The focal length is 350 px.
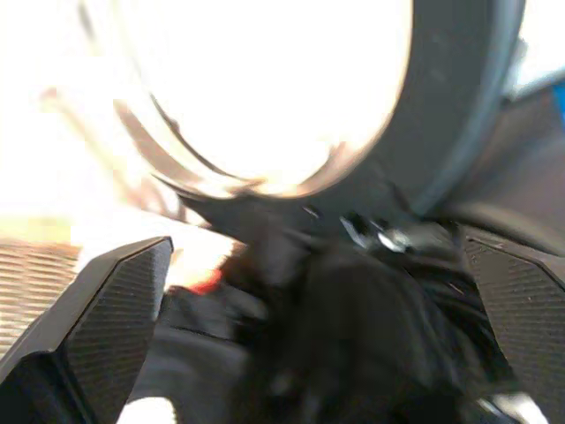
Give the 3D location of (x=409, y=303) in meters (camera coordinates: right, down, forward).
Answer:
(0.106, 0.072, 0.285)

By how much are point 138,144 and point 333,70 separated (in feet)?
0.46

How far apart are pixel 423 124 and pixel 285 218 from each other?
0.13m

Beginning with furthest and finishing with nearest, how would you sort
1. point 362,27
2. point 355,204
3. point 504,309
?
1. point 355,204
2. point 362,27
3. point 504,309

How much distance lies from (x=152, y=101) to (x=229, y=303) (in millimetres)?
177

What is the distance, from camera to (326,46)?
0.18 metres

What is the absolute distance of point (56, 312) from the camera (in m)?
0.07

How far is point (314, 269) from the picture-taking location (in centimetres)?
30.3

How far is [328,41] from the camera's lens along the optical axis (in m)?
0.18

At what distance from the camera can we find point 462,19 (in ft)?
0.53

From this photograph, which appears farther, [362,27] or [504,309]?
[362,27]

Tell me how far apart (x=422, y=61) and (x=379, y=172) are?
0.239 ft

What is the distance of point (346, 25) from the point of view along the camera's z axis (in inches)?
6.92

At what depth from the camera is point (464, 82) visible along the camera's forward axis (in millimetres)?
175

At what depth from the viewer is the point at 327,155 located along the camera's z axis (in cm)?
23.1

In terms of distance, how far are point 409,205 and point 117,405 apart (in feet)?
0.67

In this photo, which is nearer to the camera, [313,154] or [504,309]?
[504,309]

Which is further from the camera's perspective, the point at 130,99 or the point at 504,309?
the point at 130,99

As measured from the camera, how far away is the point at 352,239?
0.27 m

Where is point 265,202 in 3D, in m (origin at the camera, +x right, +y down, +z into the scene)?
(-0.012, -0.010, 0.270)

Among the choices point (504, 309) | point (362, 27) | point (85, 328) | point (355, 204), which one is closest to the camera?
point (85, 328)

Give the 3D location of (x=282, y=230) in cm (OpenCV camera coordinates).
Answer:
(0.1, 1.2, 28.7)

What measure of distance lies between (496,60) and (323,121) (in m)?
0.09
